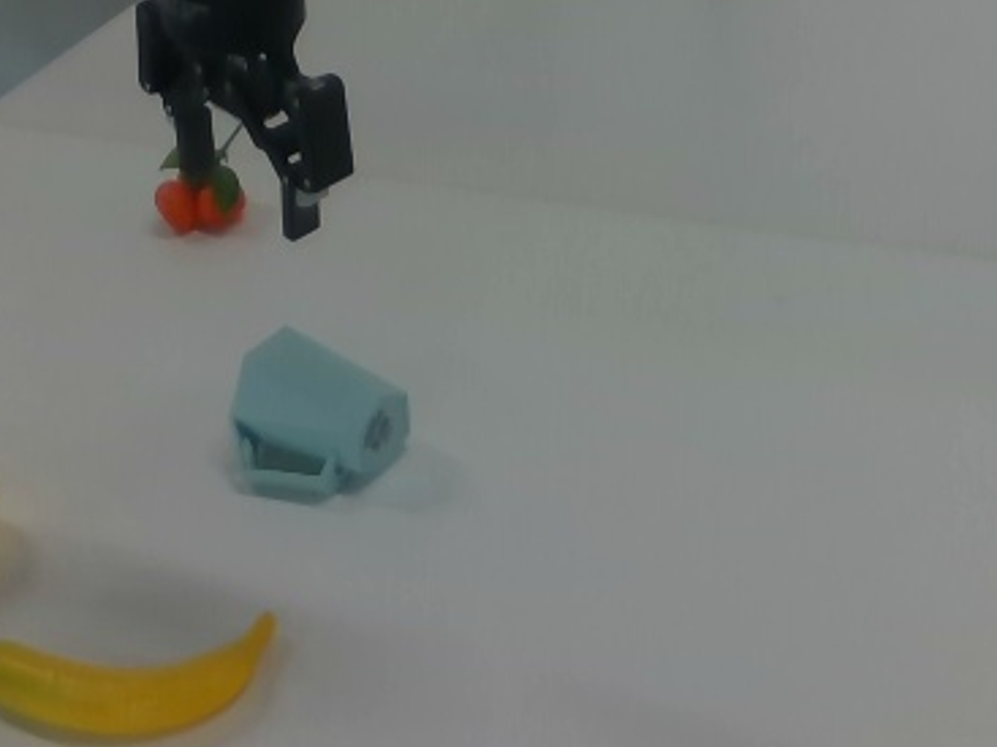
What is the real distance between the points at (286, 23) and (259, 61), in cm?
2.5
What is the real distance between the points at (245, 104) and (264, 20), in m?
0.052
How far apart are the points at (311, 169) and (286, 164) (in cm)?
2.2
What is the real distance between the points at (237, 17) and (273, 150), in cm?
7.9
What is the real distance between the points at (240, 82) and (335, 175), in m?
0.069
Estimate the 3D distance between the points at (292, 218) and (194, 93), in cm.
8.8
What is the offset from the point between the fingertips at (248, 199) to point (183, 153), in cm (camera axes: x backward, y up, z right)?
-0.8, 2.7, -3.8
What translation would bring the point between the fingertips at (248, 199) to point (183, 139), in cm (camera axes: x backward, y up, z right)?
-0.3, 3.4, -3.7
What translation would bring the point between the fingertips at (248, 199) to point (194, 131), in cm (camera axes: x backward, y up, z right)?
-0.6, 3.9, -3.2
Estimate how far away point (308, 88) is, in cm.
83.4
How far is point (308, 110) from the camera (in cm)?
83.4
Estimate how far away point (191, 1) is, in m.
0.820
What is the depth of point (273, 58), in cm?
84.4
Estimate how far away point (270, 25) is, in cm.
83.3
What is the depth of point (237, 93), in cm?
85.9
